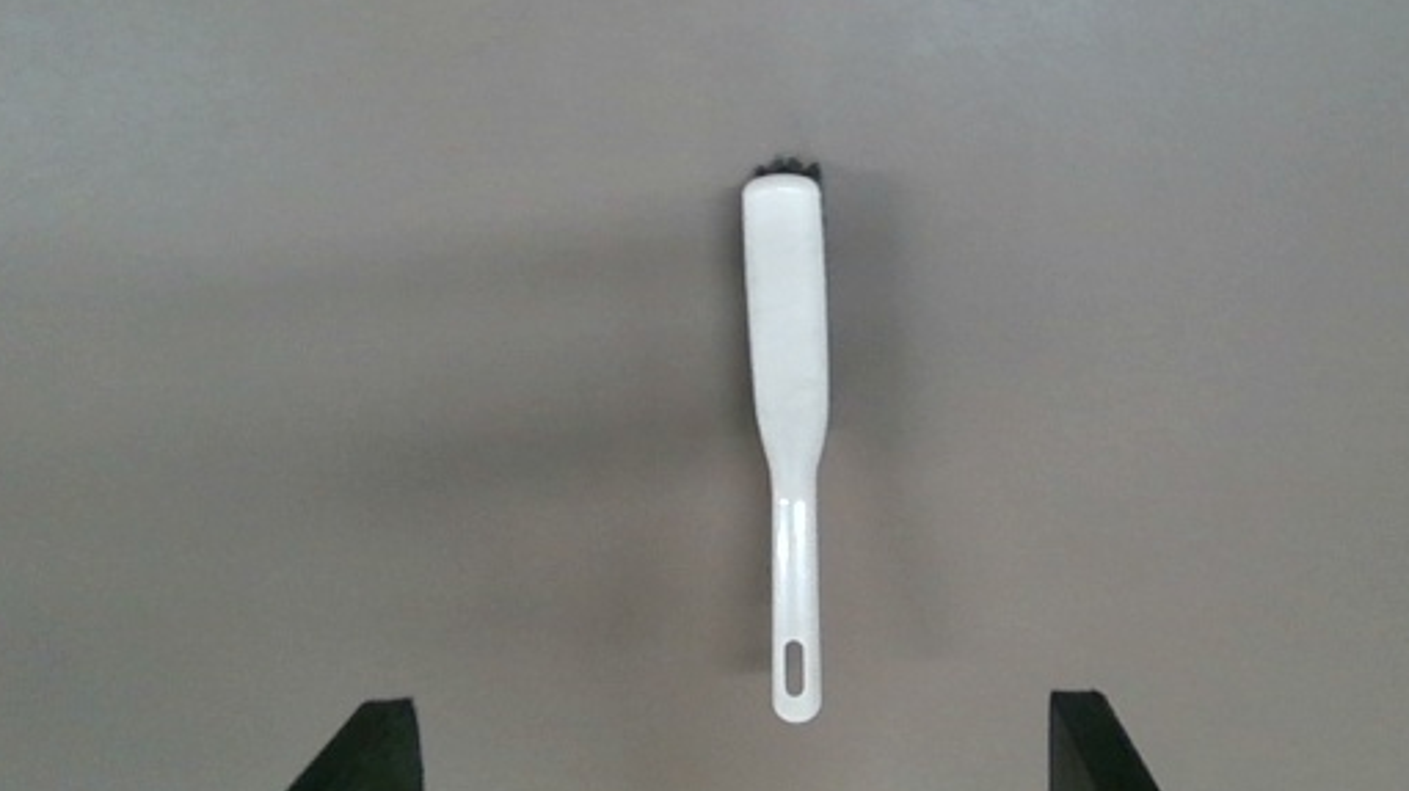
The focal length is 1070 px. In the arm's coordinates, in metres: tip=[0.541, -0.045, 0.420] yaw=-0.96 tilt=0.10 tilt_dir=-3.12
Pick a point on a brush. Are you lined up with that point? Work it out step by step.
Brush: at (789, 403)
Spot straight below the gripper: (820, 289)
Offset right in the picture ≈ -0.016 m
Offset up in the picture ≈ -0.061 m
Picture right, in the arm's axes = (cos(yaw), sin(yaw)) = (cos(-0.96), sin(-0.96)) = (0.574, -0.819)
Picture up, in the arm's axes = (-sin(yaw), cos(yaw)) = (0.819, 0.574)
Move = offset right · picture right + offset up · picture up = -0.016 · (0.574, -0.819) + (-0.061) · (0.819, 0.574) = (-0.059, -0.022) m
Goal = tip + move = (0.541, -0.045) + (-0.059, -0.022) = (0.482, -0.067) m
Length of the move = √((-0.059)² + (-0.022)²) = 0.063 m
Lined up (within 0.02 m)? 0.063 ≥ 0.02, so no
